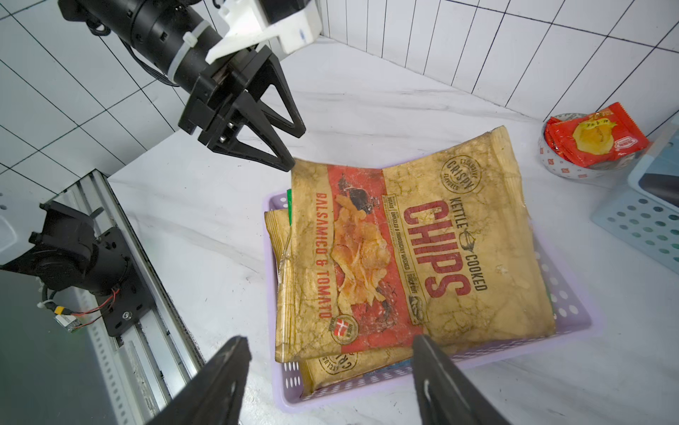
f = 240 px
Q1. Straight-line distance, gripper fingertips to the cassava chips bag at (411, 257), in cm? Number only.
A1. 21.7

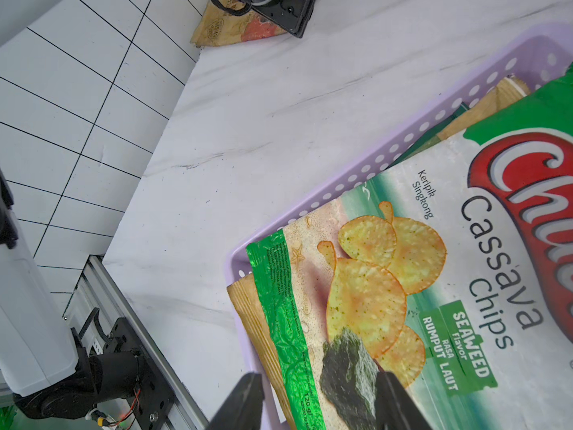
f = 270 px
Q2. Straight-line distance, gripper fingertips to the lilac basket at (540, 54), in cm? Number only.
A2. 26.5

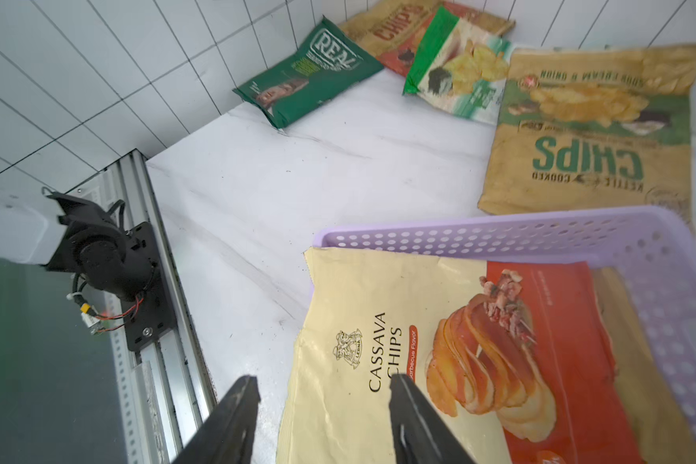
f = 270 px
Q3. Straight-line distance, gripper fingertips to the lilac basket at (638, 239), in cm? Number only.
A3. 35.6

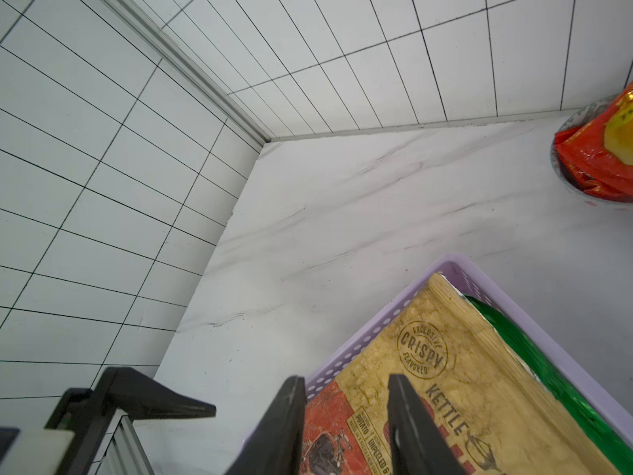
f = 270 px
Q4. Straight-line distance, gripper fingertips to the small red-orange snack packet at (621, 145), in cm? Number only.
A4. 32.0

